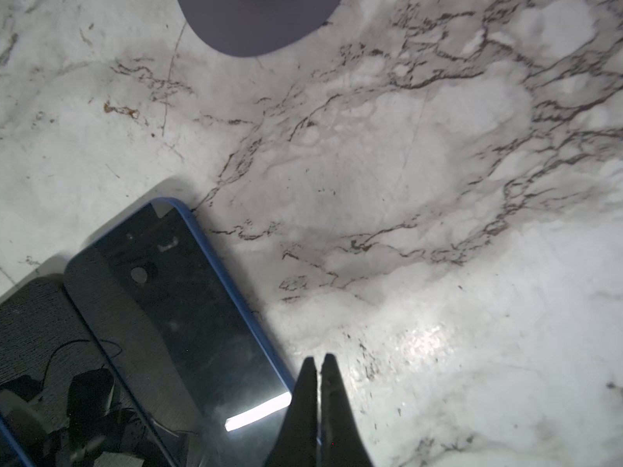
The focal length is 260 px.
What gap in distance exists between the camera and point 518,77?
4.21 inches

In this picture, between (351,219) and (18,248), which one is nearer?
(351,219)

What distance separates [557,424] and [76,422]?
232mm

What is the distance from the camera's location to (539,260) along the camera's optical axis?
114 millimetres

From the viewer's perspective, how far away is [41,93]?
130 mm

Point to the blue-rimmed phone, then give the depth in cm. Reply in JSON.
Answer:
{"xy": [177, 323], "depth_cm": 12.5}

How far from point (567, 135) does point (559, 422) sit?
0.120 m

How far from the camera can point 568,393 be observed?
11.9 centimetres

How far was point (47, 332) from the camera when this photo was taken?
0.436 ft

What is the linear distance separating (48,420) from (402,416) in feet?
0.587

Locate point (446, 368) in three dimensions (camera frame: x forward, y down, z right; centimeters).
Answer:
(12.4, 5.9, 6.3)

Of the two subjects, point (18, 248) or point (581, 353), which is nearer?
point (581, 353)

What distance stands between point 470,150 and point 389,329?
84 mm

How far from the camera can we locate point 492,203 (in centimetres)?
11.4

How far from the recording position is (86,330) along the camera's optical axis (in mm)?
130

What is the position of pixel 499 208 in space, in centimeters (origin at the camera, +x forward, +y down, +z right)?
(11.3, -1.0, 8.3)

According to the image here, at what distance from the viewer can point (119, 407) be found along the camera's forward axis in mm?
134
